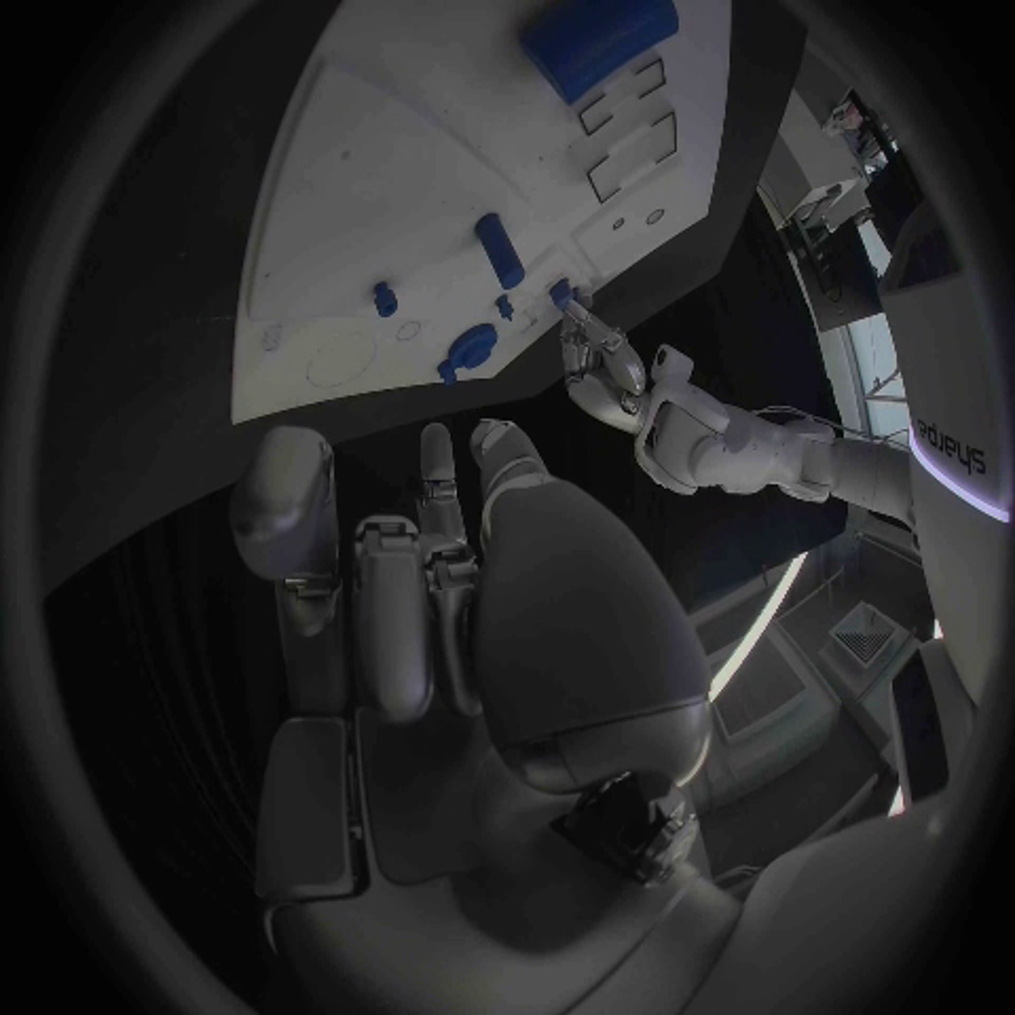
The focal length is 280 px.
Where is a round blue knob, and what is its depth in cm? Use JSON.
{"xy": [470, 349], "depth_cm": 29.7}
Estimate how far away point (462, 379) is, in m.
0.40
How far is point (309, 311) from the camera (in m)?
0.13
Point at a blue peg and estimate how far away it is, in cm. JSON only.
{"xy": [500, 248], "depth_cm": 14.1}
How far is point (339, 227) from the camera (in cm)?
9.3
